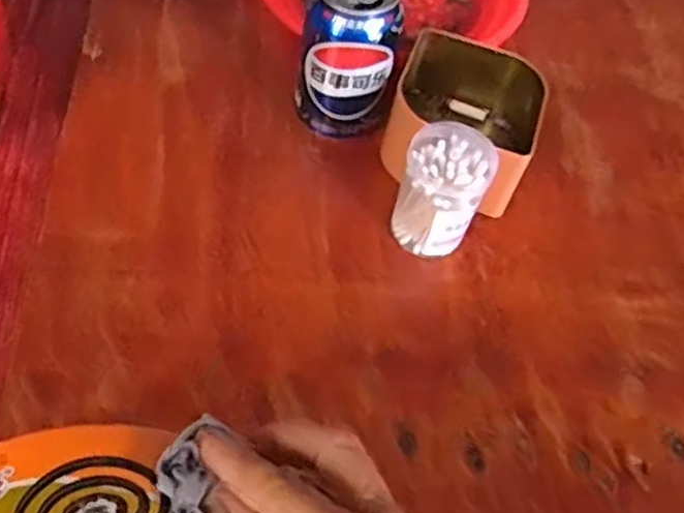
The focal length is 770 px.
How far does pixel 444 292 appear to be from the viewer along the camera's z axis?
0.502 meters

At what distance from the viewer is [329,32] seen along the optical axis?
498mm

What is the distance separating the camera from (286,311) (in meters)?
0.476

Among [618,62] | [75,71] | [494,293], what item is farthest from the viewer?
[618,62]

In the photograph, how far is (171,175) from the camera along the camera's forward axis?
20.54 inches

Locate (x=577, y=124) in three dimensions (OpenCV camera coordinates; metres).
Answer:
(0.173, -0.098, 0.597)

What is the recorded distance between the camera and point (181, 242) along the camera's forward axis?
1.616 ft

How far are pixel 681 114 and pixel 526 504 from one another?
1.122 ft

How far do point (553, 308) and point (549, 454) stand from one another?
9.6 cm

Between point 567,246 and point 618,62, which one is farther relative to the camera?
point 618,62

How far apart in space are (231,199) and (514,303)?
0.636ft

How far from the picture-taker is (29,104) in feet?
1.794

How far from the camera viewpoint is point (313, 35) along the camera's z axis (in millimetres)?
505

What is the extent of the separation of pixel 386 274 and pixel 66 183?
22.4 cm

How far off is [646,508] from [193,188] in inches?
12.88

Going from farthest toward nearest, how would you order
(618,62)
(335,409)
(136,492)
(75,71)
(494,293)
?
(618,62)
(75,71)
(494,293)
(335,409)
(136,492)

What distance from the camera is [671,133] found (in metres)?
0.601

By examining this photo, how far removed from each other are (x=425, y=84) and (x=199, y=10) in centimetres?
19.9

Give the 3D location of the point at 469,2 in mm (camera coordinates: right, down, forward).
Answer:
(108, -218, 675)

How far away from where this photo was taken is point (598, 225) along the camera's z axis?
548 mm

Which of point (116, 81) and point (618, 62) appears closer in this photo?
point (116, 81)

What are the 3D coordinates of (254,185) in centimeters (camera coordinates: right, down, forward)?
(-6.1, -4.9, 53.1)

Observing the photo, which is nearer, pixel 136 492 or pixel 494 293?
pixel 136 492
